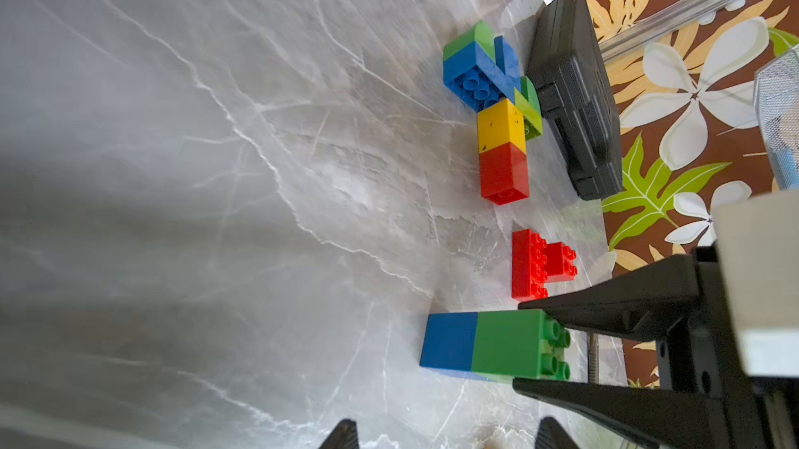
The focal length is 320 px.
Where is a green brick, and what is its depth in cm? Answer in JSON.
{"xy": [522, 340], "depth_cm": 15.8}
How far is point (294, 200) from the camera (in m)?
0.146
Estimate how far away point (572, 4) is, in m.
0.430
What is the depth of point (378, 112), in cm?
19.5
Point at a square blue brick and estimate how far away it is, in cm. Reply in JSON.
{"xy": [507, 59], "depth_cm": 28.7}
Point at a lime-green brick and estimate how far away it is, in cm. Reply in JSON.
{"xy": [479, 34], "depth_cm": 25.0}
